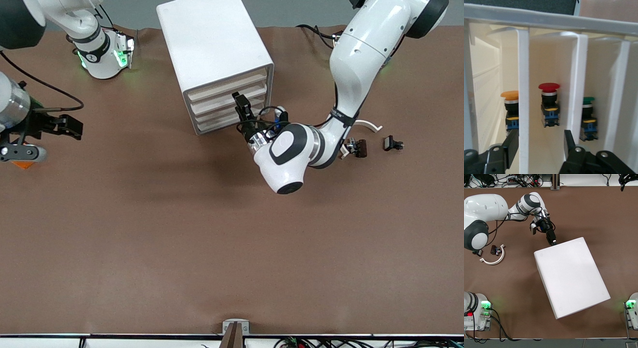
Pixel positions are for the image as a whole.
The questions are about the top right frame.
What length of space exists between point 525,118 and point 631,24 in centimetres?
17.3

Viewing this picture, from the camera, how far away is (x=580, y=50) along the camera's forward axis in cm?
16.3

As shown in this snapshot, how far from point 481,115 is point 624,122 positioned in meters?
0.261

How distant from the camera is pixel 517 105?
0.246 m

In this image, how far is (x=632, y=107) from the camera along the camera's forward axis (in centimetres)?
26.1

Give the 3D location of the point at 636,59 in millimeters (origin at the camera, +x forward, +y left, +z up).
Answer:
(248, -150, 48)

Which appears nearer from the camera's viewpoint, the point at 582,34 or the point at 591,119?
the point at 582,34

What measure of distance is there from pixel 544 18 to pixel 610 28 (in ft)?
0.269

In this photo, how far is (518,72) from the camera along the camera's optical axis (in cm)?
15.5

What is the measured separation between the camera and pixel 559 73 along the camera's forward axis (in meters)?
0.257

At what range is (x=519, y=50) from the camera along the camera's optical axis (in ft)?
0.497

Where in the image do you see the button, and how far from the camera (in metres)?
(511, 105), 0.244 metres

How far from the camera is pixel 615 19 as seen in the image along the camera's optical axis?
1.121 feet

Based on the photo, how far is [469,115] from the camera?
6.04 inches

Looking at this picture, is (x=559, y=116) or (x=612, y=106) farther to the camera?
(x=559, y=116)

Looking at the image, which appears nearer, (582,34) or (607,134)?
(582,34)

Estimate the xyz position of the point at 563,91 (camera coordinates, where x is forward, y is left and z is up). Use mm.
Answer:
(233, -21, -8)

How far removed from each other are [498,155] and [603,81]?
19.6 centimetres
